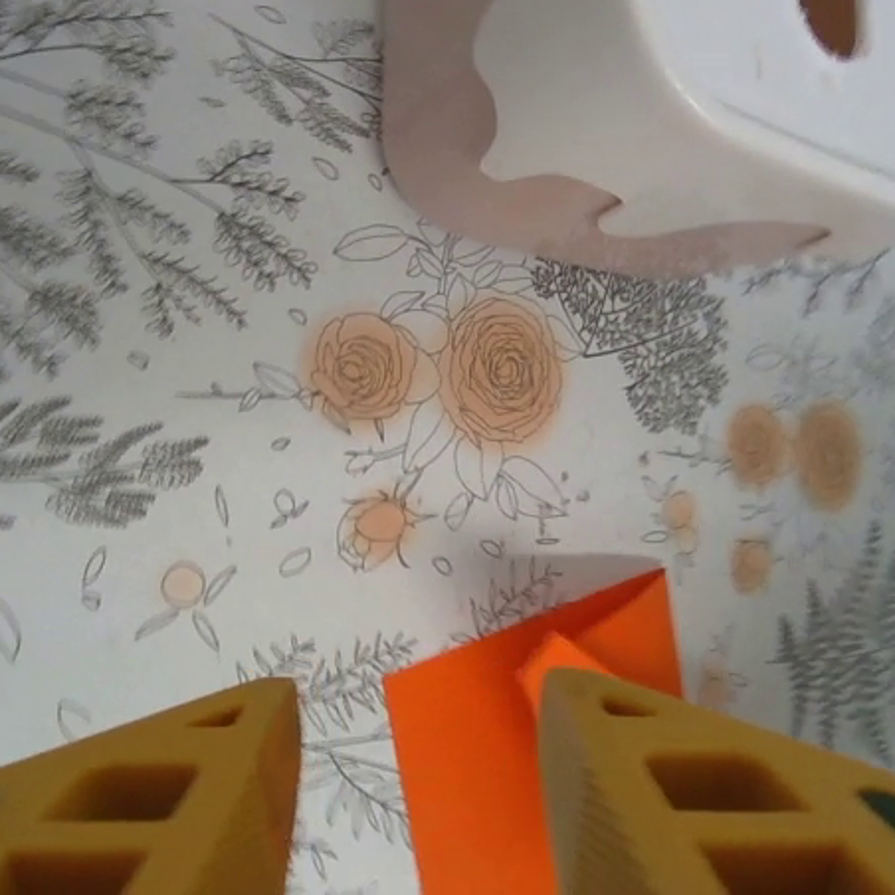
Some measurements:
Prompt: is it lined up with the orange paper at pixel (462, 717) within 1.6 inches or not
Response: No.

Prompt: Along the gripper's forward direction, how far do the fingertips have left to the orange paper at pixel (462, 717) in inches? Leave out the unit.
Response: 3.1

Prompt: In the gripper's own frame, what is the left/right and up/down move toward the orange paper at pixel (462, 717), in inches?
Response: right by 0.5, then down by 3.3

